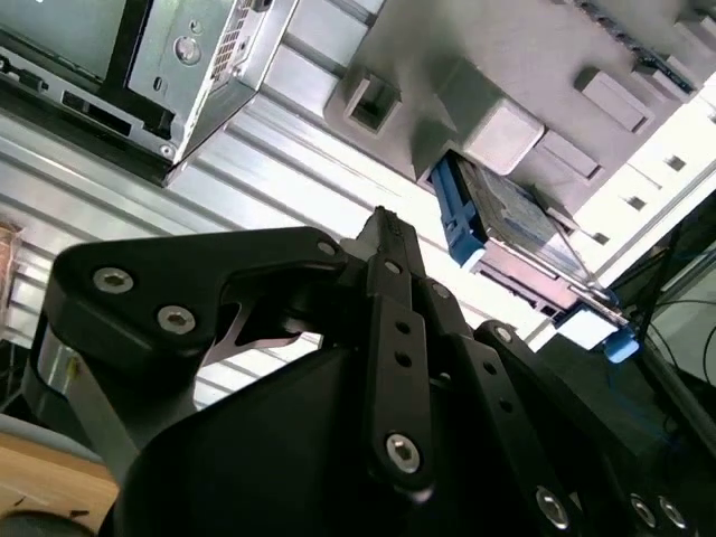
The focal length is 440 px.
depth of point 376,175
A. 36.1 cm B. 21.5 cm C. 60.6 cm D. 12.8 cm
A. 36.1 cm
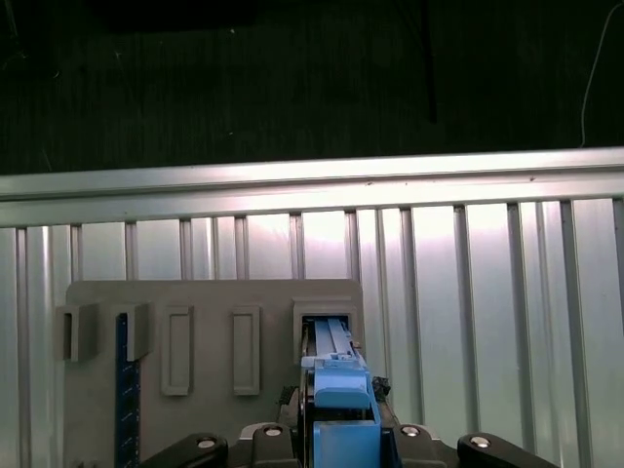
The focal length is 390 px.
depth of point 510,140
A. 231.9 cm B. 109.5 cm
B. 109.5 cm
